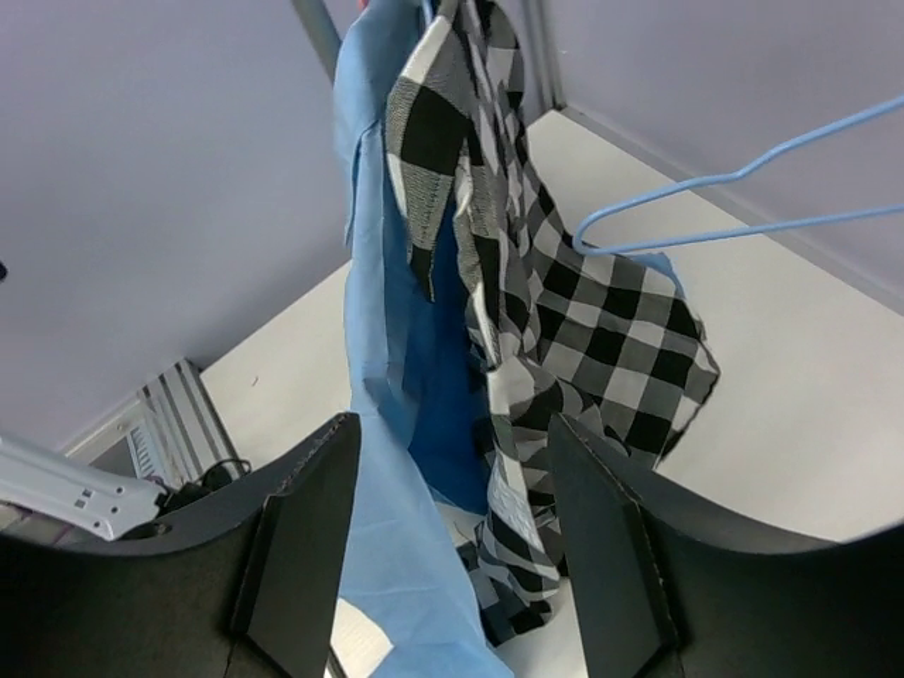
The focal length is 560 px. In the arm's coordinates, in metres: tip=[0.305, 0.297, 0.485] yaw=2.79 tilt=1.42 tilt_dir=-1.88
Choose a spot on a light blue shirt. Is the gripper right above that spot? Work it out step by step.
Light blue shirt: pixel (406, 579)
Going straight down, the gripper lands at: (582, 605)
Gap right in the picture ≈ -0.131 m
Gap up in the picture ≈ 0.007 m
Picture right, in the arm's axes = (cos(yaw), sin(yaw)) = (cos(2.79), sin(2.79)) = (-0.939, 0.344)
Picture up, in the arm's axes = (-sin(yaw), cos(yaw)) = (-0.344, -0.939)
Move = gap right · picture right + gap up · picture up = -0.131 · (-0.939, 0.344) + 0.007 · (-0.344, -0.939) = (0.121, -0.052) m
Target = tip + move = (0.305, 0.297) + (0.121, -0.052) = (0.426, 0.245) m
Length of the move = √(0.121² + (-0.052)²) = 0.132 m
Lined up (within 0.02 m)? 0.132 ≥ 0.02, so no
